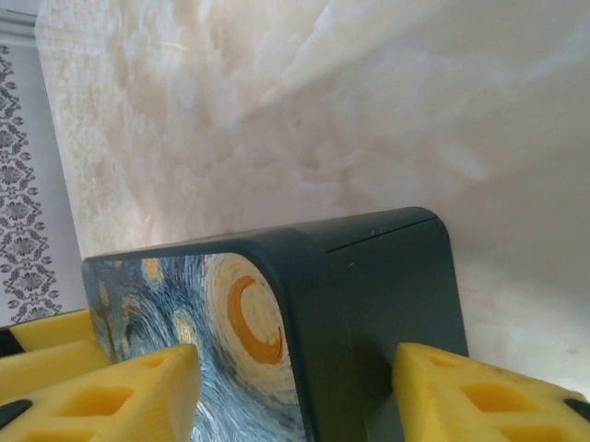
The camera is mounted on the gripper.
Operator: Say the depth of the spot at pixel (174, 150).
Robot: 0.27 meters
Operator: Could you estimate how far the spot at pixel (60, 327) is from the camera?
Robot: 0.20 meters
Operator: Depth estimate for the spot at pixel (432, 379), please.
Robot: 0.07 meters
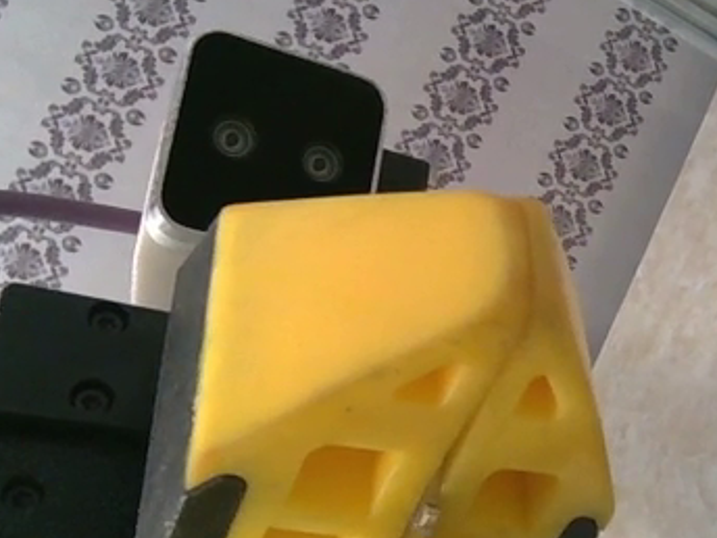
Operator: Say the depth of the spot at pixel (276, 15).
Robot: 0.74 meters
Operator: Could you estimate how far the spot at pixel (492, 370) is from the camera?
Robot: 0.08 meters
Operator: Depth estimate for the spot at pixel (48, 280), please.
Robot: 0.72 meters
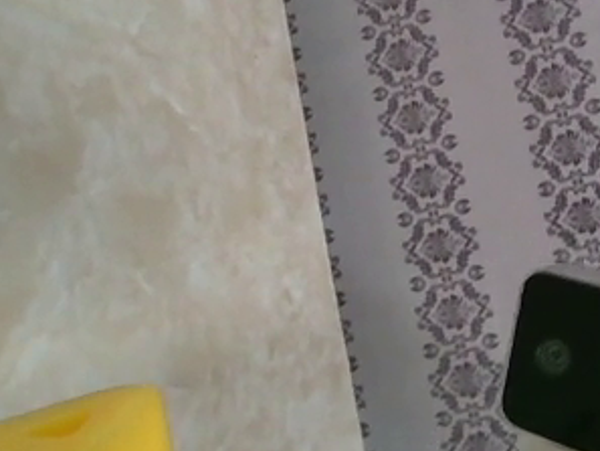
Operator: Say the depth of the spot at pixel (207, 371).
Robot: 0.50 meters
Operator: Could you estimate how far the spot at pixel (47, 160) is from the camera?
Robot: 0.41 meters
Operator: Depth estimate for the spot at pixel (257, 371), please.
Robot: 0.54 meters
